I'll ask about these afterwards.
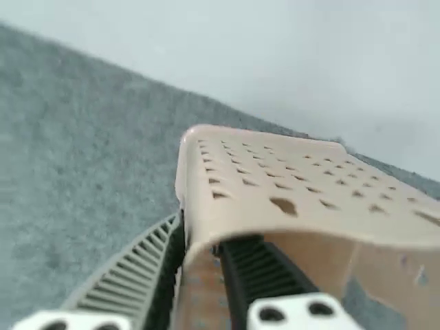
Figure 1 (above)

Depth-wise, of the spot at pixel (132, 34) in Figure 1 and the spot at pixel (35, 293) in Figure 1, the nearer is the spot at pixel (35, 293) in Figure 1.
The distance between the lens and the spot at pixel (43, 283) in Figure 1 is 8.7in.
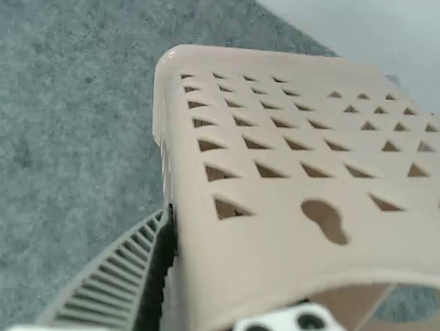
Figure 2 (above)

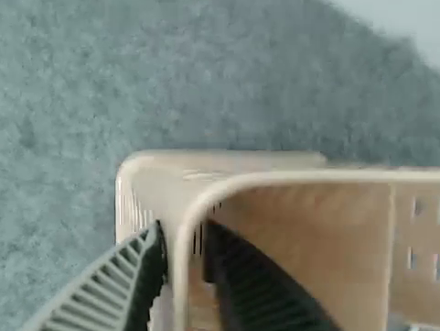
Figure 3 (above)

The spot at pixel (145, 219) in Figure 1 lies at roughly 9.9in from the camera.
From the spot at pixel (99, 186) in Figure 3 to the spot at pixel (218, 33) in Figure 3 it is 5.4in.
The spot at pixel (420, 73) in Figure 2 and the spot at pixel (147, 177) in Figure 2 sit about 8.9in from each other.
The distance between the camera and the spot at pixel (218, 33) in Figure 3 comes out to 11.7in.
